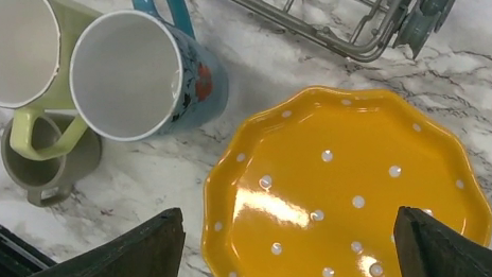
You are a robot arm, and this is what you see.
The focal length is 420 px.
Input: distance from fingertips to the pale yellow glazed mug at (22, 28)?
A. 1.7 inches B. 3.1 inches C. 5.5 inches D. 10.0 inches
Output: D
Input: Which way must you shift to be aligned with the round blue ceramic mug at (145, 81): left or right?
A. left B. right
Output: A
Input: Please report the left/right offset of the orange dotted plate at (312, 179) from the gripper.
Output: right: 0.4 inches
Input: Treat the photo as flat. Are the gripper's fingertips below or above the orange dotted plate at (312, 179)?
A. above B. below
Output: B
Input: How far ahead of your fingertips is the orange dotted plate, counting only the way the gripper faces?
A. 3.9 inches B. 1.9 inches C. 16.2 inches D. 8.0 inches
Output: A
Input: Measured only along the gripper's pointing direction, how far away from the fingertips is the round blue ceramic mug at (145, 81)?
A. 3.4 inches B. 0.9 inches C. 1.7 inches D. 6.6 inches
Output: D
